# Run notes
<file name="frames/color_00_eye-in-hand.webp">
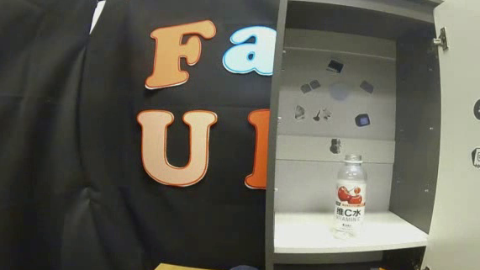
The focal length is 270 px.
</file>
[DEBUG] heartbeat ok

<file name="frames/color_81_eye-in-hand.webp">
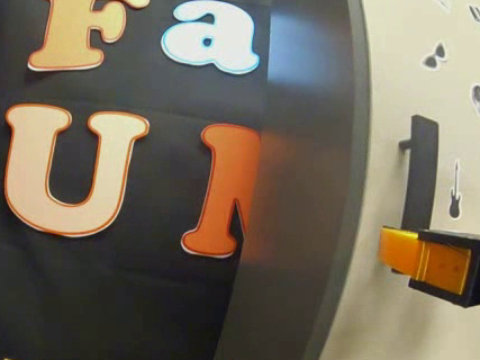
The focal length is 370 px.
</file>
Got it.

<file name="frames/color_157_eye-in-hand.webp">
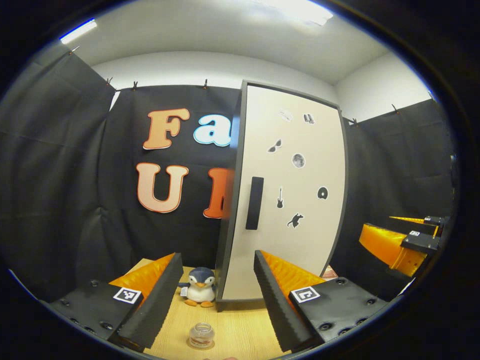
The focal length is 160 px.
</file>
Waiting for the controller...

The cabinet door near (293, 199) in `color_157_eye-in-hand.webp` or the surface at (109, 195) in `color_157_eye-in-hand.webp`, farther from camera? surface at (109, 195) in `color_157_eye-in-hand.webp`
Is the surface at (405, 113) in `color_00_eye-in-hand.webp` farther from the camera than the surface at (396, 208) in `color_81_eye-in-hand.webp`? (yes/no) yes
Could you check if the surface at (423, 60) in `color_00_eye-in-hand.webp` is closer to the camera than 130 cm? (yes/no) yes
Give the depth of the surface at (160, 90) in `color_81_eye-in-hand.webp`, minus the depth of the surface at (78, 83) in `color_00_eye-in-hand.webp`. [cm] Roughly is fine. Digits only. -26
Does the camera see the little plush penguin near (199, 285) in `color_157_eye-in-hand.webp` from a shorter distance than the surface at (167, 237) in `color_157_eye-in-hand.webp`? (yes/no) yes
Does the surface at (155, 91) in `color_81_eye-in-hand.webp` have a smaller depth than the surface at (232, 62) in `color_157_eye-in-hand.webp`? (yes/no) yes
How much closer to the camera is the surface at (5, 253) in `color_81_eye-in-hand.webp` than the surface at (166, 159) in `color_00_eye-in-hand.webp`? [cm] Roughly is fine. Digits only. 34
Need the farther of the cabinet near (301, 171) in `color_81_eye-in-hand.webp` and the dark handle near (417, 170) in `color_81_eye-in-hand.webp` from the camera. cabinet
